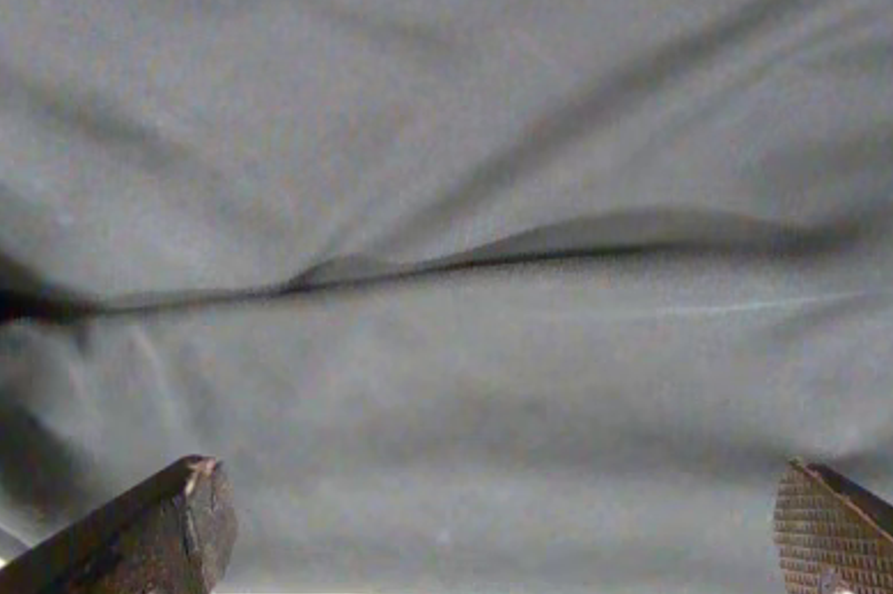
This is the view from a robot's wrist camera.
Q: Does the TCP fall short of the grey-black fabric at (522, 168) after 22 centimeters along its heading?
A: no
